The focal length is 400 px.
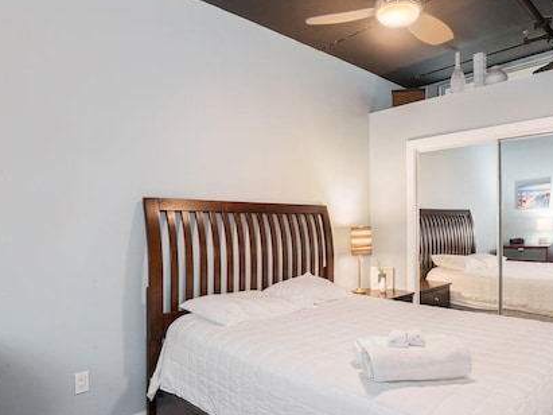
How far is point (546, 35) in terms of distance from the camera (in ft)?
10.2

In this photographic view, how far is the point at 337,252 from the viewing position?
401 centimetres

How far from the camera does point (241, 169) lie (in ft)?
11.0

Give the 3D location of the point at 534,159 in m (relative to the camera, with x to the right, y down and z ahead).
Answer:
(2.12, -0.40, 3.05)

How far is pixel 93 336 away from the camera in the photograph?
263cm

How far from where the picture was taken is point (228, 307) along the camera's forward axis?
2.51 metres

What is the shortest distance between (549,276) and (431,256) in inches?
44.1

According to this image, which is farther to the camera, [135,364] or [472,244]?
[472,244]

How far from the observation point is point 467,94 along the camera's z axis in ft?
11.4

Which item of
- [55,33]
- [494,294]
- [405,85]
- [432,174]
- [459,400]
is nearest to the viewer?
[459,400]

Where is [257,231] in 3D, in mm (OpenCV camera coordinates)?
(-138, 197, 3317)

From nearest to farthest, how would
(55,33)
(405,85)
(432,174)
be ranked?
1. (55,33)
2. (432,174)
3. (405,85)

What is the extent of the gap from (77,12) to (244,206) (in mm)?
1579

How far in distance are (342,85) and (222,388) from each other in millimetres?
3140

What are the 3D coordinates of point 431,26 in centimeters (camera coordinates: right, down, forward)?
(92, -107, 232)

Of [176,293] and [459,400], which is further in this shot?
[176,293]

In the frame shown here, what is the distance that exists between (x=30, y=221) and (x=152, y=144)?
2.82 ft

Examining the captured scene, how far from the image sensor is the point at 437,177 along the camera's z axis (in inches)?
149

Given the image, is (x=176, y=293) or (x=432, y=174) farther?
(x=432, y=174)

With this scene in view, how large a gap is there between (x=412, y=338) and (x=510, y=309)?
6.96ft

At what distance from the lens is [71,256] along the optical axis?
8.47 feet

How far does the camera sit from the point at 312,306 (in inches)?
113

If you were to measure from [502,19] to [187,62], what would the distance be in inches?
99.6
